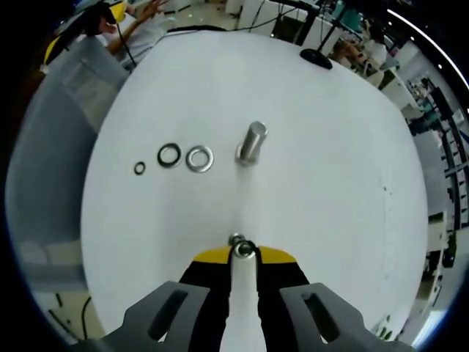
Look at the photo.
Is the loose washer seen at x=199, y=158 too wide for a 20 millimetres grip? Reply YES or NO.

YES

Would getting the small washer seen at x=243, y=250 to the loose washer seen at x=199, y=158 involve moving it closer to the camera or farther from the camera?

farther

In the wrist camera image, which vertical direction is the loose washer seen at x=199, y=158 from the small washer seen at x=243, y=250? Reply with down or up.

up

